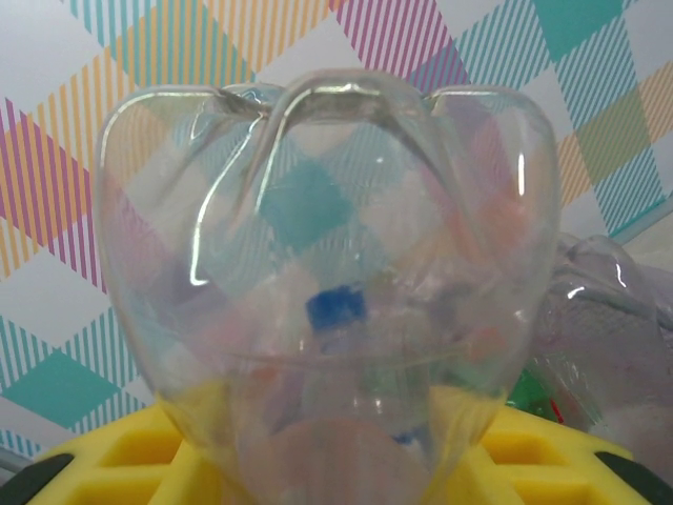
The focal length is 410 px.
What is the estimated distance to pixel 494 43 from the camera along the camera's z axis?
41.3 cm

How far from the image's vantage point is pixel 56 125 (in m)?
0.35

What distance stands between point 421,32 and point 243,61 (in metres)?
0.17

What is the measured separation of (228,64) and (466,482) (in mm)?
383

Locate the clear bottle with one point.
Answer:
(326, 211)

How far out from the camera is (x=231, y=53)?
14.18 inches

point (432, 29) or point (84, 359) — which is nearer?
point (432, 29)

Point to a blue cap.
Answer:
[337, 308]

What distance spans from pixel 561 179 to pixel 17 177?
581mm

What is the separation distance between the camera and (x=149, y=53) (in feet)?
1.13

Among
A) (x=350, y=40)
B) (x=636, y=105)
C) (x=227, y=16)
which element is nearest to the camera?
(x=227, y=16)

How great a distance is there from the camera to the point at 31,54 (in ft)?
1.07

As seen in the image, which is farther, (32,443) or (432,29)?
(32,443)

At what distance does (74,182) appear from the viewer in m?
0.38

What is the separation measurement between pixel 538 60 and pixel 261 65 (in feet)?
0.95

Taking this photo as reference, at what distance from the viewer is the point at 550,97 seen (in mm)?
454

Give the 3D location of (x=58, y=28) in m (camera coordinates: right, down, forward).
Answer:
(-0.215, -0.178, 0.323)

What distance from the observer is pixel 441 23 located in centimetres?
39.2

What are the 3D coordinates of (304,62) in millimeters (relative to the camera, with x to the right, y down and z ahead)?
(-24, -176, 378)
